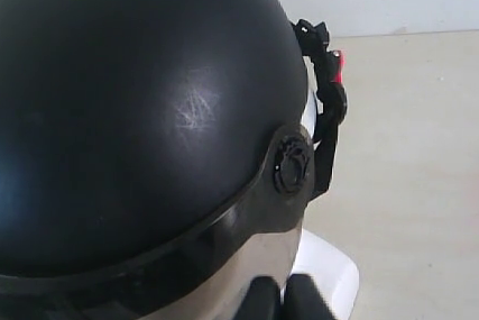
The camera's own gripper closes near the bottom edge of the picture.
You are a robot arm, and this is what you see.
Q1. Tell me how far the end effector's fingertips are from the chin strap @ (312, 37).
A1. about 12.2 inches

